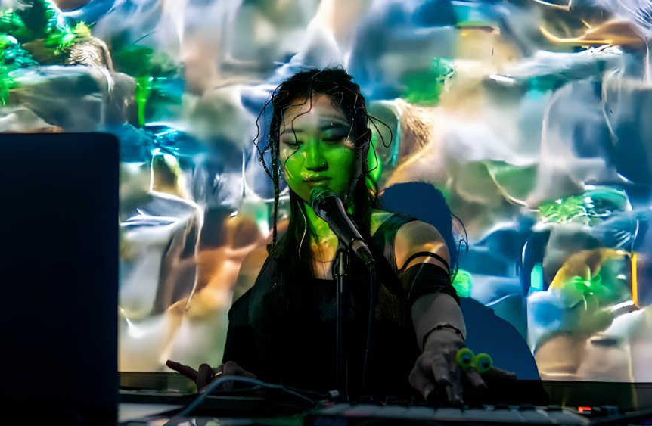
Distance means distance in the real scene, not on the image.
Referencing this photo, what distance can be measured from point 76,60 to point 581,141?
6.78 feet

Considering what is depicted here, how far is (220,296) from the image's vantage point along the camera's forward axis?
2.61 meters

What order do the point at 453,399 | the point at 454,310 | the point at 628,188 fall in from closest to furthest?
the point at 453,399
the point at 454,310
the point at 628,188

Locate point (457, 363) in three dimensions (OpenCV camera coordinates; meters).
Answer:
(0.16, 0.18, 0.80)

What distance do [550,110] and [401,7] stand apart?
70cm

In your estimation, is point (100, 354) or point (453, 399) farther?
point (453, 399)

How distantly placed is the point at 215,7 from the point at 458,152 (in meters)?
1.17

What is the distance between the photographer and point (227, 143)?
2.69 m

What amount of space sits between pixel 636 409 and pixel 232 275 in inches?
77.3

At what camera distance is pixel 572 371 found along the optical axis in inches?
96.0

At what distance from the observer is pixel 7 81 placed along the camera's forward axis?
278 cm

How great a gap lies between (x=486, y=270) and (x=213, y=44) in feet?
4.66

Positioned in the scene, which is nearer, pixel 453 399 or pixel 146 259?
pixel 453 399

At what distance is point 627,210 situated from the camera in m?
2.47

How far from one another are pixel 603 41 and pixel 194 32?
161cm

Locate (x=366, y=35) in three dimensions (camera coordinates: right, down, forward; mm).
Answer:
(158, -708, 2647)

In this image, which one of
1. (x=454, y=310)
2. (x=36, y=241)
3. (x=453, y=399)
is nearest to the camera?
(x=36, y=241)

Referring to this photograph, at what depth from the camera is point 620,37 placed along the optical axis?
8.36 feet

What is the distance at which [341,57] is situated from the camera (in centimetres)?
264

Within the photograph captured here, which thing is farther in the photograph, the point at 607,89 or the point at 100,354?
the point at 607,89

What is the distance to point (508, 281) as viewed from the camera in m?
2.51

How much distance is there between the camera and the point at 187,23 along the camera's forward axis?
275 centimetres

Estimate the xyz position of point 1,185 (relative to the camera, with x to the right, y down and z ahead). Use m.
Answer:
(-0.30, -0.02, 0.59)
